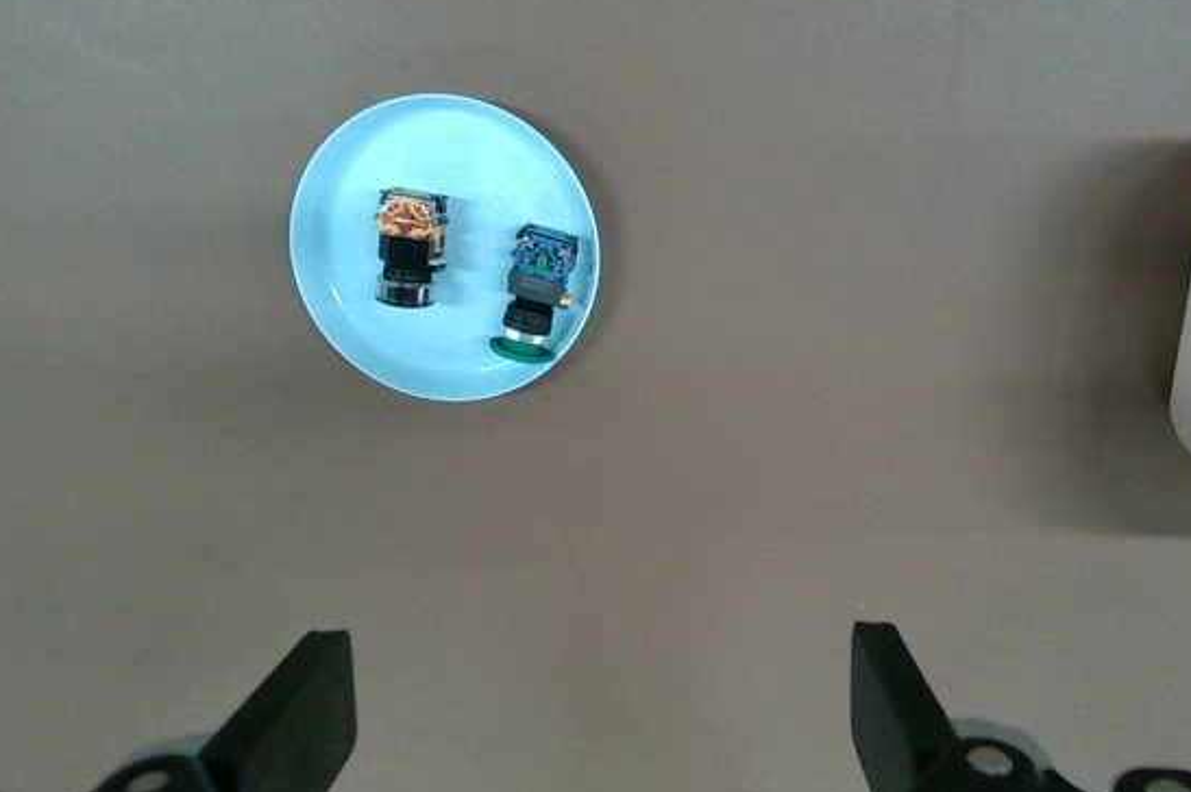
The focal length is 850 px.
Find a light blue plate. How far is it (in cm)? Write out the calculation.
Location: (464, 149)
Endpoints: (340, 353), (549, 143)
Apparent span = √((549 - 340)² + (353 - 143)²) = 296 px
Actual span ≈ 18.2 cm
Distance from the camera = focal length · actual span / apparent span = 850 · 18.2 / 296 = 52.3 cm
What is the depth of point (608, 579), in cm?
57.3
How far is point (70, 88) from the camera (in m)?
0.498
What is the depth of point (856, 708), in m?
0.146
